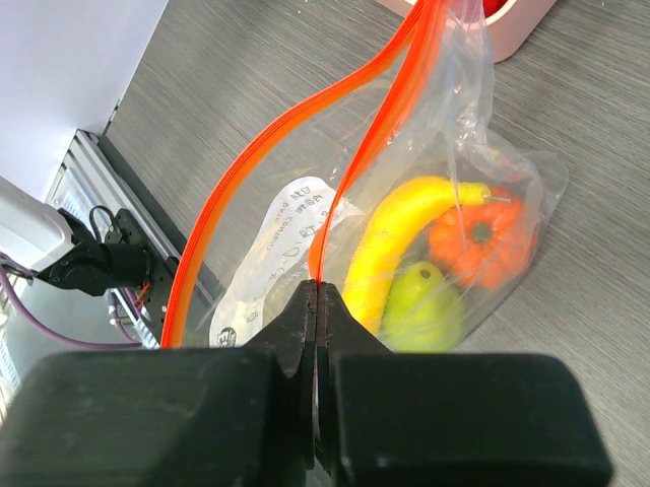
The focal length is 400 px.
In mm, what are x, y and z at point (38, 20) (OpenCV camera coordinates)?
(-411, -317, 561)

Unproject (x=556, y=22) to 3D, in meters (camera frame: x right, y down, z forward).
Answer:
(0.186, -0.178, 0.318)

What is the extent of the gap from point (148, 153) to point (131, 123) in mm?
72

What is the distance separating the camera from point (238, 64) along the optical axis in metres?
0.502

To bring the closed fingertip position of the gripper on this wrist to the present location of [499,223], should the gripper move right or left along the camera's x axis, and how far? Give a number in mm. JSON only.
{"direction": "right", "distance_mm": 127}

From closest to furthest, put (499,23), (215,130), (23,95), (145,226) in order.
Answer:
(499,23)
(215,130)
(145,226)
(23,95)

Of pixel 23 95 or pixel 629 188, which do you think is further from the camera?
pixel 23 95

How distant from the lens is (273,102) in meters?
0.469

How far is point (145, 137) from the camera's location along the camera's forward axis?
596 mm

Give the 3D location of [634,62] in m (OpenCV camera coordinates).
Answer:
(0.227, -0.134, 0.291)

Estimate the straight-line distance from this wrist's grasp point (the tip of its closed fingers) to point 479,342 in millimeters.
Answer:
240

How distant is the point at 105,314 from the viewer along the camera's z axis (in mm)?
632

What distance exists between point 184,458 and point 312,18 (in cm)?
49.6

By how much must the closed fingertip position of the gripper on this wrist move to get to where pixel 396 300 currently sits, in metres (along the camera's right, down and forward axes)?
(0.054, 0.024, 0.142)

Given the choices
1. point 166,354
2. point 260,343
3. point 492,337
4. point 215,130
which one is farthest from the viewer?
point 215,130

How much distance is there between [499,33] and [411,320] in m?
0.222

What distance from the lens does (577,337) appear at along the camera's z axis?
301 mm

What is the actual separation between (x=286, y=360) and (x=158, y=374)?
0.141ft

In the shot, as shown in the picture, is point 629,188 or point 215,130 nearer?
point 629,188

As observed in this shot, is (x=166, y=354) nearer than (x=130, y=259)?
Yes

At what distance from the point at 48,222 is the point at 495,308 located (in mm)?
452

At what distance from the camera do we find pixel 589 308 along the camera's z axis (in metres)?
0.298

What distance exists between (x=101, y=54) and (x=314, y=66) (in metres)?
0.422

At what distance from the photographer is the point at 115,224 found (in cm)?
59.9

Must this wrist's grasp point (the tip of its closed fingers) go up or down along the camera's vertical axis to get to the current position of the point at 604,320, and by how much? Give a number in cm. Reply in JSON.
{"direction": "down", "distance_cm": 3.9}

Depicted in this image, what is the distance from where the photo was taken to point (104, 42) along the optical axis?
632 mm

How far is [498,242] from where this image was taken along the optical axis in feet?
0.948
